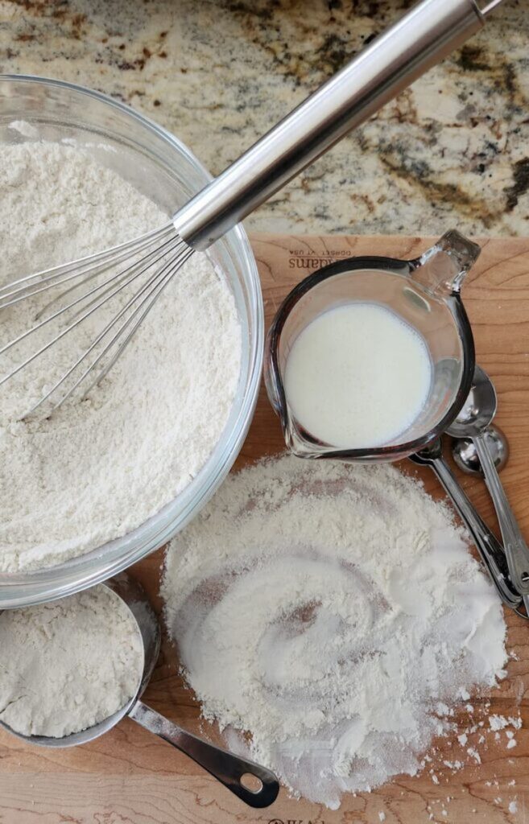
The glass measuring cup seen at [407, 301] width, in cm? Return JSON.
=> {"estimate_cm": 8.9}
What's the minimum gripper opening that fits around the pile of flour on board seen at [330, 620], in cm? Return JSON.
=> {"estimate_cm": 15.8}
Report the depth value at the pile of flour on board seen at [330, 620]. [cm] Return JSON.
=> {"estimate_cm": 49.9}
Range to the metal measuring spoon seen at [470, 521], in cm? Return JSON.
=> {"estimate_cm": 49.9}
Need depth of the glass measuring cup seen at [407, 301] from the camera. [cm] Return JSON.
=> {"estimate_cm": 48.5}
